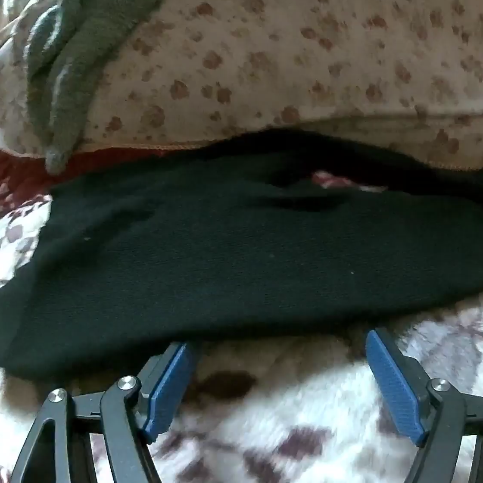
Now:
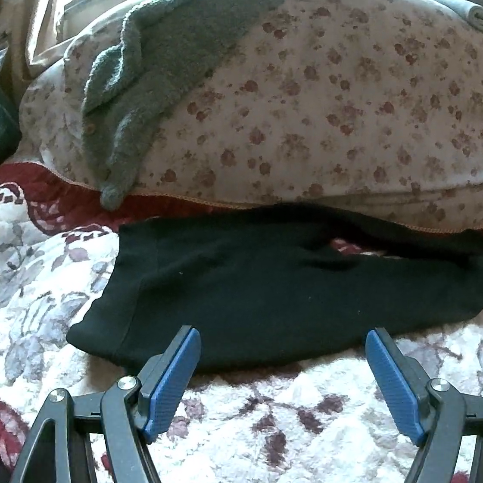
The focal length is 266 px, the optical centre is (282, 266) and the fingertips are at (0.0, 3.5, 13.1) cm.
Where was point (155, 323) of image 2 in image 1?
[52, 306]
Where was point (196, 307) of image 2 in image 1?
[108, 278]
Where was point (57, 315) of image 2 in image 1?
out of view
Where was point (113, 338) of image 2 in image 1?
[6, 335]
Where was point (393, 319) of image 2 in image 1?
[401, 283]
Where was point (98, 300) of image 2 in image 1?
[3, 287]
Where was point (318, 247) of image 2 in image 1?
[291, 181]
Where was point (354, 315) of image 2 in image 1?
[345, 277]
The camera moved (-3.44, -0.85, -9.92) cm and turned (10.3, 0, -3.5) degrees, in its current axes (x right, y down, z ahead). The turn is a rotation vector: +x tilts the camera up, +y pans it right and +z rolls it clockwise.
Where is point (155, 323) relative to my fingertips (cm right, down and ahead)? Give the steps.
In image 1: (52, 306)
Lens distortion: too large to triangulate
Depth: about 20.7 cm
Right of the camera: about -11.0 cm
Down from the camera: about 4.9 cm
Offset = (right, down, depth) - fingertips = (-11.0, 4.9, 20.7) - (0.0, 3.5, 13.1) = (-11.0, 1.4, 7.6) cm
Is that point where the fingertips would close? no
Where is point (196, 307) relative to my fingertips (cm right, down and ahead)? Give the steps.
In image 1: (108, 278)
Lens distortion: too large to triangulate
Depth: about 23.0 cm
Right of the camera: about -7.8 cm
Down from the camera: about 3.7 cm
Offset = (right, down, depth) - fingertips = (-7.8, 3.7, 23.0) - (0.0, 3.5, 13.1) = (-7.8, 0.2, 9.9) cm
Is that point where the fingertips would close? no
